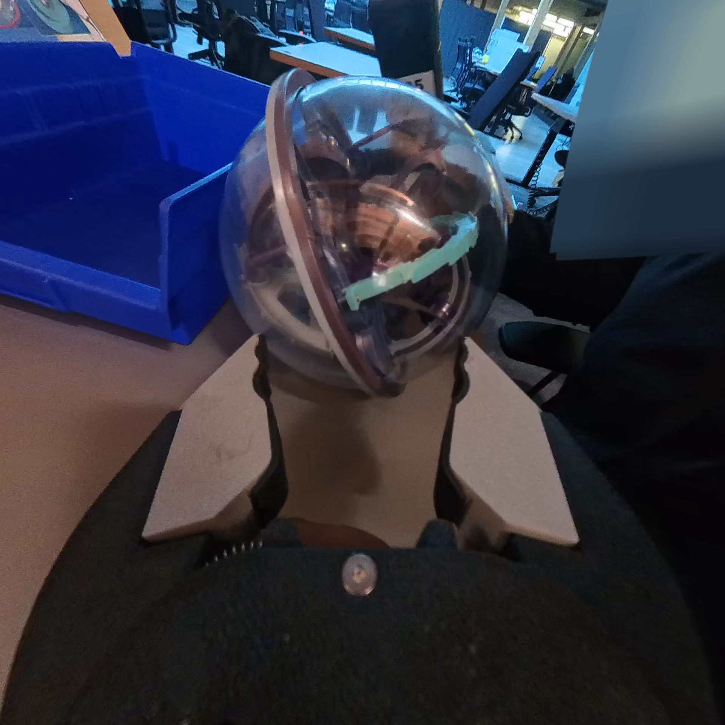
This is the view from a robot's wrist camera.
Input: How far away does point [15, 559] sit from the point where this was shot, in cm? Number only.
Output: 12.4
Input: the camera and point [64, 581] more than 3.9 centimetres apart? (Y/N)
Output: Y.
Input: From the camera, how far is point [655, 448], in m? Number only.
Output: 0.204
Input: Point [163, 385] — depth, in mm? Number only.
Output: 188
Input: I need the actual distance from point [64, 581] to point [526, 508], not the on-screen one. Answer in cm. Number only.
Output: 8.6
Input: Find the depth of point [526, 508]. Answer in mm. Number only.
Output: 63
